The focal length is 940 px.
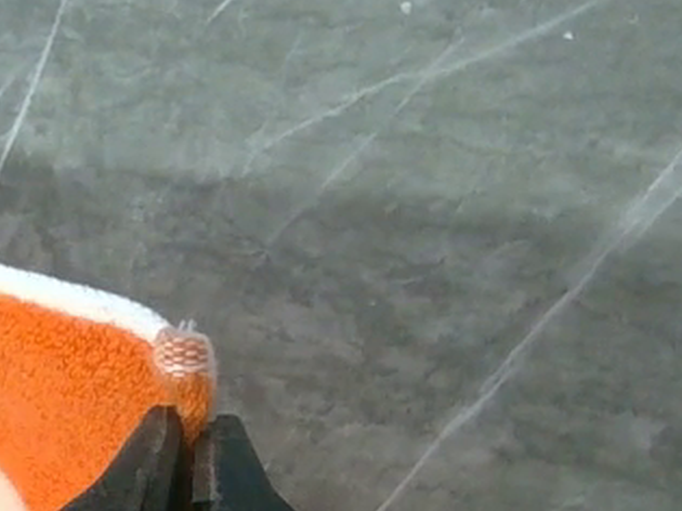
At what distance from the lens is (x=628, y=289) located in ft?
0.810

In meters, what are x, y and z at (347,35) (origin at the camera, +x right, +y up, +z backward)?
(0.001, 0.067, -0.295)

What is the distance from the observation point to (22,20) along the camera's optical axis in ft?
1.108

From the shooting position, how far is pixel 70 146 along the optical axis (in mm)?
314

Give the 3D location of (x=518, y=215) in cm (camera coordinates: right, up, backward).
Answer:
(4.7, 1.0, -26.1)

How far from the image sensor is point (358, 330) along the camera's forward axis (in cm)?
26.4

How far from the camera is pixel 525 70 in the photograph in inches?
10.81

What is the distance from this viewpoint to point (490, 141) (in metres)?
0.270

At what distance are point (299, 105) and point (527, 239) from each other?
8.2 centimetres

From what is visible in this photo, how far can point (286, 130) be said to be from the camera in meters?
0.291

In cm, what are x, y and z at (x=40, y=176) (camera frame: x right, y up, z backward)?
(-10.3, 2.7, -31.3)

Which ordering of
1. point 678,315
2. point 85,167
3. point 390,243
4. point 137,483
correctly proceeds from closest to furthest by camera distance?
point 137,483 → point 678,315 → point 390,243 → point 85,167

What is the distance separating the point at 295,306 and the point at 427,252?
0.040 meters

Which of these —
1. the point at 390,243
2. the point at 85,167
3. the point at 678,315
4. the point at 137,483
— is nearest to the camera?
the point at 137,483

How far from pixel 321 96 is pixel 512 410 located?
111 mm

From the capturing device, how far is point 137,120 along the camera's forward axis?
309mm

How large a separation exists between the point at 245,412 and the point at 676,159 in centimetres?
13.3

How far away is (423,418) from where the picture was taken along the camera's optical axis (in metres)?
0.250

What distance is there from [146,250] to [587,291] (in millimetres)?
132

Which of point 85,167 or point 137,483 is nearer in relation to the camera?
point 137,483

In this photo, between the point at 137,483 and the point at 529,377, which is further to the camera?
the point at 529,377

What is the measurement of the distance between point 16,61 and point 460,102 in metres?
0.163

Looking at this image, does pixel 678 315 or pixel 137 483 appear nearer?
pixel 137 483
